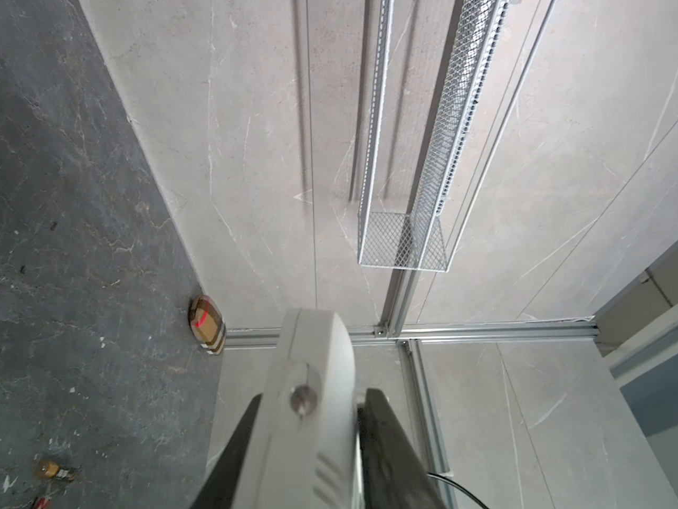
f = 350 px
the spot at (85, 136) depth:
32 cm
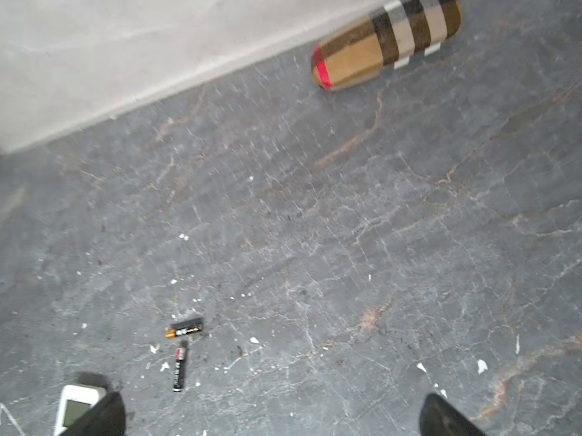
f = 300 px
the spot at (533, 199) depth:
29 cm
